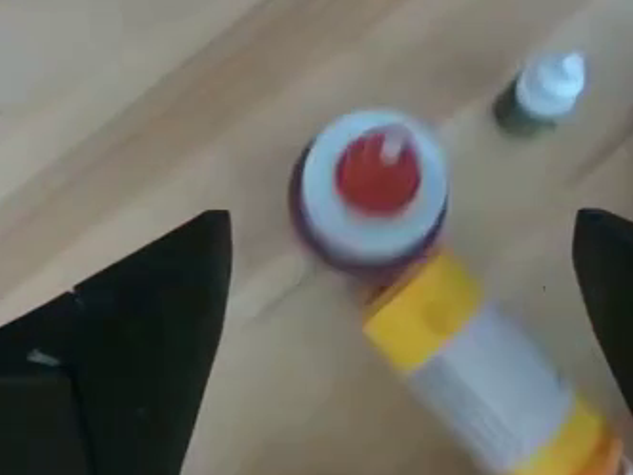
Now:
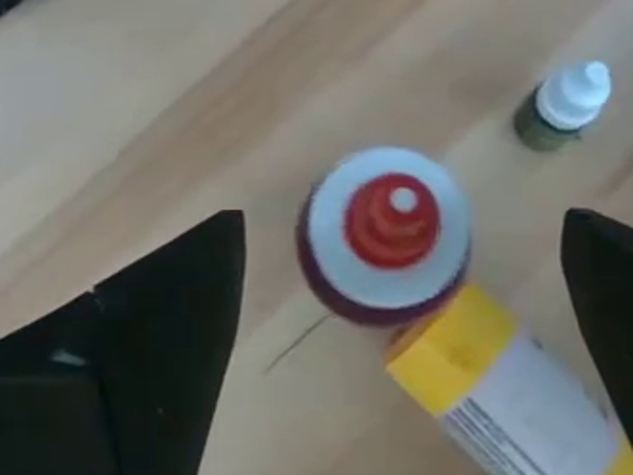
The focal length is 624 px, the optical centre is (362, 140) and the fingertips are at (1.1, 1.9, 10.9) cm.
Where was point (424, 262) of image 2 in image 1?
[403, 215]
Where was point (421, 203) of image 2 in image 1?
[406, 156]
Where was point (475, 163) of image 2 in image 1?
[456, 143]
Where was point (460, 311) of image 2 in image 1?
[433, 278]
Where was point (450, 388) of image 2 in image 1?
[420, 348]
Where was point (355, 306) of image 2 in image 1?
[340, 255]
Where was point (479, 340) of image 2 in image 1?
[449, 305]
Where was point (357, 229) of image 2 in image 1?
[346, 180]
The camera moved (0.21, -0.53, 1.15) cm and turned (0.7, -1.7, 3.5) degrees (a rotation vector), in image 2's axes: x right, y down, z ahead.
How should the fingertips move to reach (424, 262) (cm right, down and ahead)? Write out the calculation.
Match in image 1: (403, 215)
Lens distortion: small
Without the rotation = (403, 215) rotated by (-0.7, 1.7, -3.5) degrees = (426, 220)
Disparity in y = 220 - 262 = -42 px
Pixels from centre = 220 - 140 = 80 px
Depth = (focal length · move down - pixels from centre · move ahead) / disparity = (624 · (-0.53) - 80 · 1.15) / (-42) = (-330.72 - 92) / (-42) = -422.72 / (-42) = 10.1 cm
Right of the camera = (x - centre x) · depth / focal length = (424 - 362) · 10.1 / 624 = 1.0 cm
Down from the camera = (y - centre y) · depth / focal length = (262 - 140) · 10.1 / 624 = 2.0 cm
From the fingertips = (right, down, depth) - fingertips = (1.0, 2.0, 10.1) - (1.1, 1.9, 10.9) = (-0.1, 0.1, -0.8) cm
Between the fingers? yes
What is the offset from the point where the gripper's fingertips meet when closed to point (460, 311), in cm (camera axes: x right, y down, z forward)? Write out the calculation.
Match in image 1: (433, 278)
Lens distortion: small
Without the rotation = (433, 278) rotated by (-0.7, 1.7, -3.5) degrees = (461, 281)
Disparity in y = 281 - 311 = -30 px
Pixels from centre = 281 - 140 = 141 px
Depth = (focal length · move down - pixels from centre · move ahead) / disparity = (624 · (-0.53) - 141 · 1.15) / (-30) = (-330.72 - 162.15) / (-30) = -492.87 / (-30) = 16.4 cm
Right of the camera = (x - centre x) · depth / focal length = (460 - 362) · 16.4 / 624 = 2.6 cm
Down from the camera = (y - centre y) · depth / focal length = (311 - 140) · 16.4 / 624 = 4.5 cm
From the fingertips = (right, down, depth) - fingertips = (2.6, 4.5, 16.4) - (1.1, 1.9, 10.9) = (1.5, 2.6, 5.5) cm
Between the fingers? no
